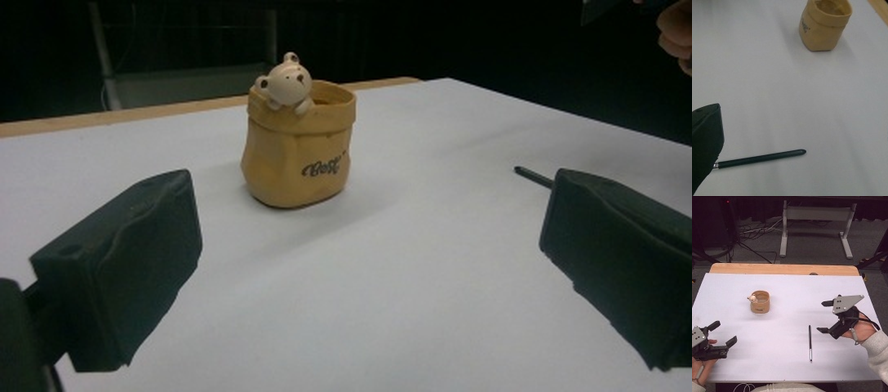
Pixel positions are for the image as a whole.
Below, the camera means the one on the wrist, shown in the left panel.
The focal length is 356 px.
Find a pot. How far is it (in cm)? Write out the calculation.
Pixel: (297, 150)
Edge pixels: (292, 208), (305, 70)
Size in pixels = √((305 − 292)² + (208 − 70)²) = 139 px
True size ≈ 9.7 cm
Depth = focal length × true size ÷ size in pixels = 356 × 9.7 ÷ 139 = 24.8 cm
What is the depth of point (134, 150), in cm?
32.1
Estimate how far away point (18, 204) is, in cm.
23.7
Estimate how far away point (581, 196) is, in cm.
7.6
